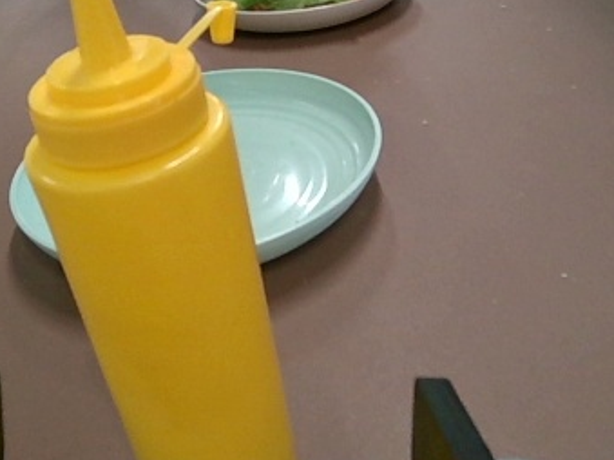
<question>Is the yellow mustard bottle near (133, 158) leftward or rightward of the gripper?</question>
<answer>Left</answer>
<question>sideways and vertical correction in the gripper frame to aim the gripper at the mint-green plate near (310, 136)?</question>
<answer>42mm to the right, 31mm up</answer>
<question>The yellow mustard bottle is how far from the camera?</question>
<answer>143mm</answer>
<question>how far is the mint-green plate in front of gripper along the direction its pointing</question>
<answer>244mm</answer>
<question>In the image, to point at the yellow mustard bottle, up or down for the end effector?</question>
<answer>Up</answer>
